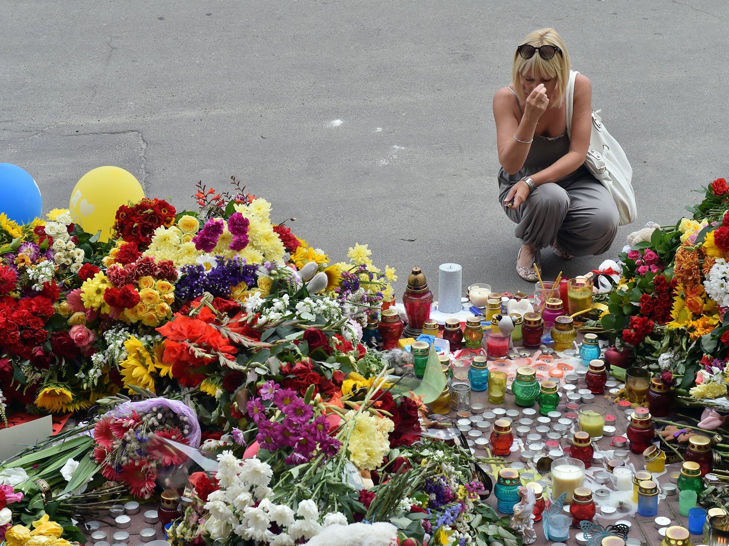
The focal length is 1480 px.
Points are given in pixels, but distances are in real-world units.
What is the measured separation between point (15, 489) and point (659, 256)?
2964 millimetres

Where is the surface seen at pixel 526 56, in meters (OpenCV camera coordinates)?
(0.81, -1.08, 7.37)

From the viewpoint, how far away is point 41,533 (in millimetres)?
3943

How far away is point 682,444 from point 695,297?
0.71 metres

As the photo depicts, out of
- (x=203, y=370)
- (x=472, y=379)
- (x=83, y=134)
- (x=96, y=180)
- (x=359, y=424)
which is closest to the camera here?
(x=359, y=424)

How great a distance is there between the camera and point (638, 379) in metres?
5.48

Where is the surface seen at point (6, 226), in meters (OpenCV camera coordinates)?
(-1.45, -0.19, 5.99)

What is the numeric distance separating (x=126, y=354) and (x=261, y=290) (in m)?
0.58

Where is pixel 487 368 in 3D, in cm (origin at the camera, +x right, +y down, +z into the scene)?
(50, 39, 601)

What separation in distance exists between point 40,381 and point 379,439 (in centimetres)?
182

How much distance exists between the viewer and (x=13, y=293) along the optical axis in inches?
218

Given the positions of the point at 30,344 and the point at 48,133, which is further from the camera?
the point at 48,133

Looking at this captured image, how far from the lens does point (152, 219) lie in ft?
19.5

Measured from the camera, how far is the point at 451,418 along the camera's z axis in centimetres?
547

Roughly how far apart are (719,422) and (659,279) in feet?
3.75

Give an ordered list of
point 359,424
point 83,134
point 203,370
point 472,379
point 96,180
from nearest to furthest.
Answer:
point 359,424
point 203,370
point 472,379
point 96,180
point 83,134

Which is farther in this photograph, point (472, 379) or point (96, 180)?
point (96, 180)

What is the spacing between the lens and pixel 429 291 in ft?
21.8

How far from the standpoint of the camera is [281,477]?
12.0ft

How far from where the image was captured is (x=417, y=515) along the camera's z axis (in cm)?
374

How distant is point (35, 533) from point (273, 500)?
2.54 ft

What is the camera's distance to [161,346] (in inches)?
195
